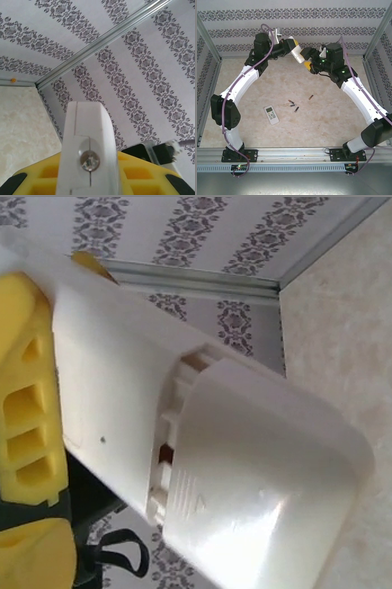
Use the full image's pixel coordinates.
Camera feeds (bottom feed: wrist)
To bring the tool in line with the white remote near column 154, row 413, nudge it left.
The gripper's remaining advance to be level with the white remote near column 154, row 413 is 0.5 in.
